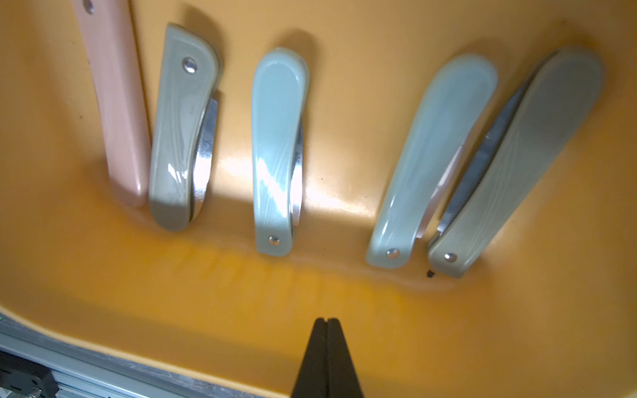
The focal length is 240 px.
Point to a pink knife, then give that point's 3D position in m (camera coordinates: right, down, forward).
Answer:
(113, 99), at (-0.094, -0.043, 0.111)

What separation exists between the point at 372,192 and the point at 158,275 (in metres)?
0.123

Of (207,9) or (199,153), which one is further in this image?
(199,153)

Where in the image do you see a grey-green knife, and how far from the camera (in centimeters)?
[179,137], 11.4 centimeters

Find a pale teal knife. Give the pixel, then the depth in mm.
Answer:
(276, 151), 107 mm

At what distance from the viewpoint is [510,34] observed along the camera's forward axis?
3.27 inches

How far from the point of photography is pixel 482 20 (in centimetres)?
8.3

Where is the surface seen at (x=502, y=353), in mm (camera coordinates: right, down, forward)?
(83, 65, 107)

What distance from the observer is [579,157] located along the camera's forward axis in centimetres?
9.0

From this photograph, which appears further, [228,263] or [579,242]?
[228,263]

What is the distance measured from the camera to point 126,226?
139mm

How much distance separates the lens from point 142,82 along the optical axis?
0.368 feet

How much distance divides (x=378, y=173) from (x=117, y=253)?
144mm

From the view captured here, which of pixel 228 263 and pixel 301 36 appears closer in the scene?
pixel 301 36

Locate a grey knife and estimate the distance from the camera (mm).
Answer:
(516, 162), 95 mm

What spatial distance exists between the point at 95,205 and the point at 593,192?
0.228 metres

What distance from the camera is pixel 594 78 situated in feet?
0.256

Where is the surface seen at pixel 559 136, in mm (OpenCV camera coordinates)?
(91, -22, 88)

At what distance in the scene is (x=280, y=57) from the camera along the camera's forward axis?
8.9cm

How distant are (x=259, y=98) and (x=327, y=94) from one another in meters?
0.028

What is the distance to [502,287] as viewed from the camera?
118 mm
